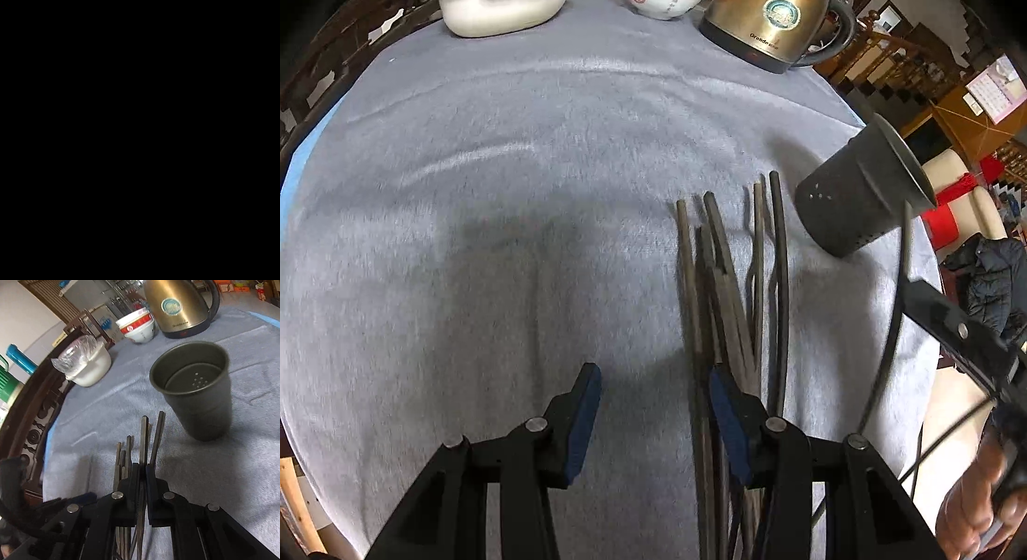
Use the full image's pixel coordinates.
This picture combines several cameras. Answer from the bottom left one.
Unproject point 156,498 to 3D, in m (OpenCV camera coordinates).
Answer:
(0.010, 0.045, 0.075)

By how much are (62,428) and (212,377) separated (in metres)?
0.454

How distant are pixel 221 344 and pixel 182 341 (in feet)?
0.380

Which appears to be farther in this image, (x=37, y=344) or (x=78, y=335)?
(x=37, y=344)

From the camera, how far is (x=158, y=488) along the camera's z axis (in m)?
0.086

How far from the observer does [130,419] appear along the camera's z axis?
0.907 ft

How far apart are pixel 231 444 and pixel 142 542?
16.5 cm

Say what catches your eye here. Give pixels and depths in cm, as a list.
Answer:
- perforated dark metal holder cup (199, 395): 10.6 cm

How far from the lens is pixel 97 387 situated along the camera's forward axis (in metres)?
0.442

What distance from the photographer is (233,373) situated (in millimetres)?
202

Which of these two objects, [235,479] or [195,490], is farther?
[195,490]

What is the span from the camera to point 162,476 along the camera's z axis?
18.2 cm

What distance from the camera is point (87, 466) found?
10.78 inches

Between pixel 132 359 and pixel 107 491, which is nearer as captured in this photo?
pixel 107 491

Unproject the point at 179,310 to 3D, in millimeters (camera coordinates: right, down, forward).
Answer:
(97, -277, 274)

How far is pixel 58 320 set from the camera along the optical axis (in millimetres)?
1671

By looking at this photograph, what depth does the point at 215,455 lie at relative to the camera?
0.157 meters

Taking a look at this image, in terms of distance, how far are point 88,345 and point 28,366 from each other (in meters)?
0.423
